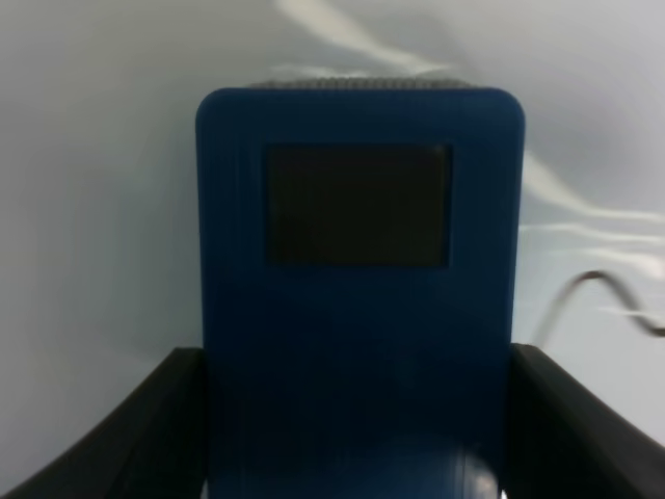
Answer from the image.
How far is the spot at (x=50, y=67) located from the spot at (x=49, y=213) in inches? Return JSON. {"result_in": 1.2}
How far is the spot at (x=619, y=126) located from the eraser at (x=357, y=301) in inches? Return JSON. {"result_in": 2.8}
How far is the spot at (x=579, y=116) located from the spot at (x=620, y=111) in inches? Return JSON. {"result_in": 0.3}
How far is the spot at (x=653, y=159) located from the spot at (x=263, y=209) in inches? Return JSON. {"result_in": 3.4}
